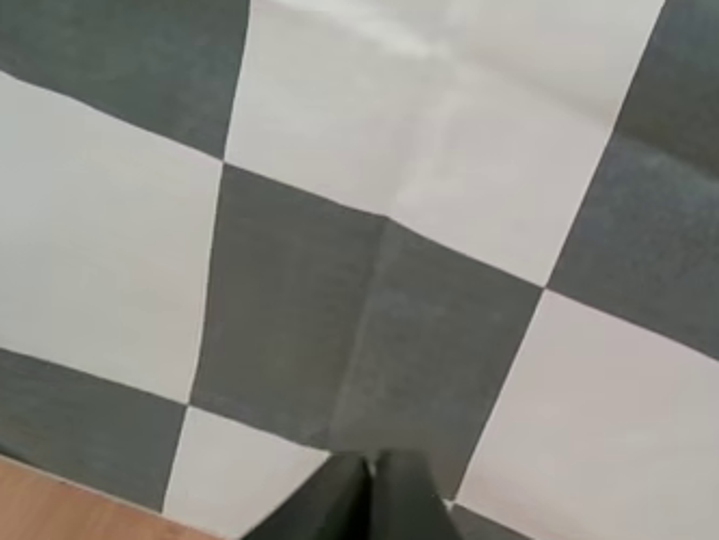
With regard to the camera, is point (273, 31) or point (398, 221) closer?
point (273, 31)

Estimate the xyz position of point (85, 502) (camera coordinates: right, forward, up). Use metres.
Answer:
(-0.156, 0.509, -0.134)

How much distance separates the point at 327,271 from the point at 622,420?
15.6cm

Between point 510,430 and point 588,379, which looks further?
point 510,430

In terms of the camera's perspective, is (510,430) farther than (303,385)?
No

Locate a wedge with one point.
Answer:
(363,476)

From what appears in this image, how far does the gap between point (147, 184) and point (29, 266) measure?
92 millimetres

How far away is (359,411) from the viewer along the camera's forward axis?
44.3 centimetres

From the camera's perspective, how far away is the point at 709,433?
36.4cm

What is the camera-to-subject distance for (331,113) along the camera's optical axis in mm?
362

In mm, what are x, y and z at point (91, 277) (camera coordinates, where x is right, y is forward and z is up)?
(-136, 452, -4)

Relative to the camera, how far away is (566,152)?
33.0 cm

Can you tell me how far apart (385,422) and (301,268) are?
0.095 m

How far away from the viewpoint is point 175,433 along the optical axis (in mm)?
488

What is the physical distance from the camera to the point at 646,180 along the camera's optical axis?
0.320 m

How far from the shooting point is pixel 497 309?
37.9 centimetres

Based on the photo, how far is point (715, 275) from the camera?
32.7cm

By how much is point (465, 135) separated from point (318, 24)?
75 mm
